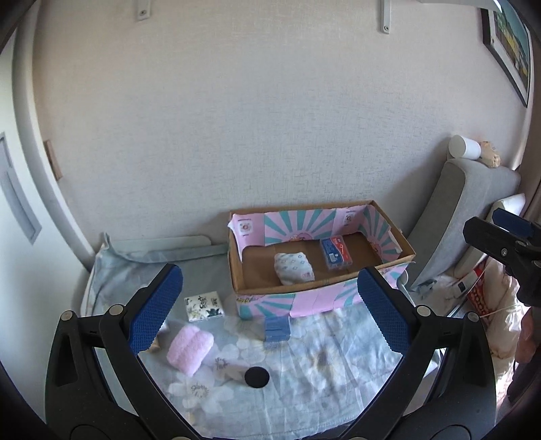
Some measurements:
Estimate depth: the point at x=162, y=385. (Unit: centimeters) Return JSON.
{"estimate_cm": 22.6}
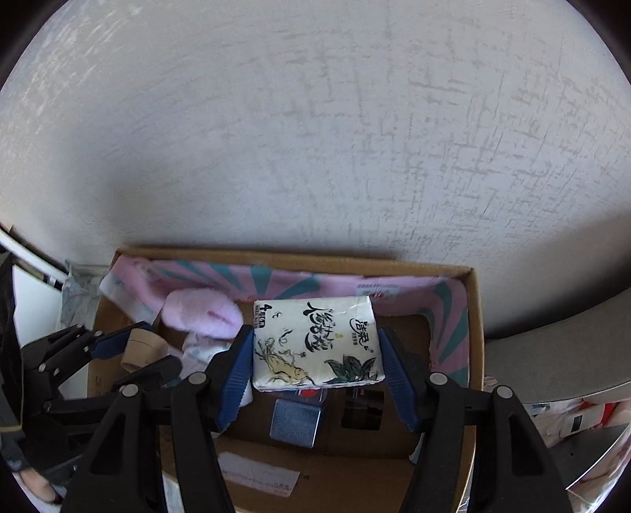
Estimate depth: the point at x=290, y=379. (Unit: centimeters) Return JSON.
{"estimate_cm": 9.4}
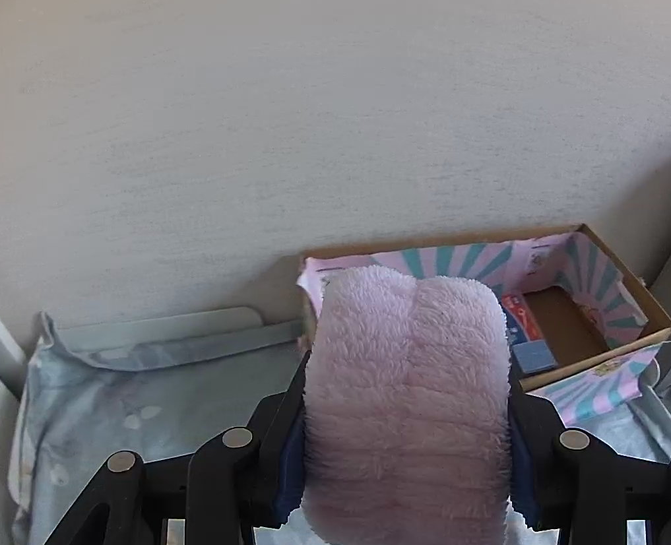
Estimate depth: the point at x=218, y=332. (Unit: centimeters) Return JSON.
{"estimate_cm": 43.1}
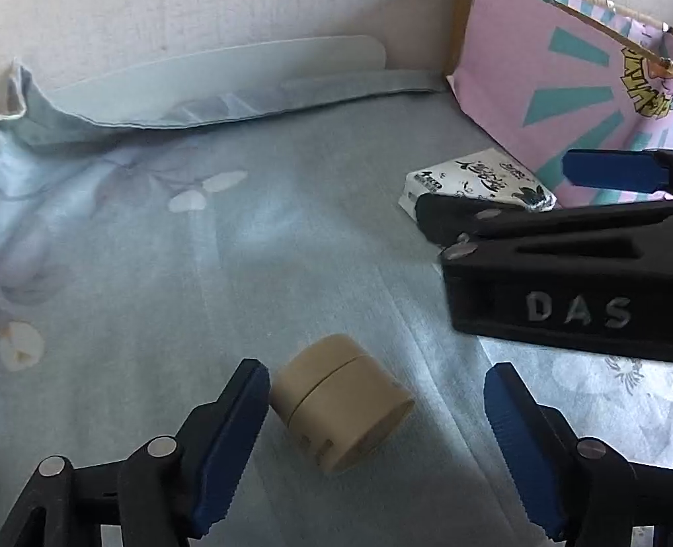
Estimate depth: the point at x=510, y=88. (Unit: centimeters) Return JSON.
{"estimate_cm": 22.8}
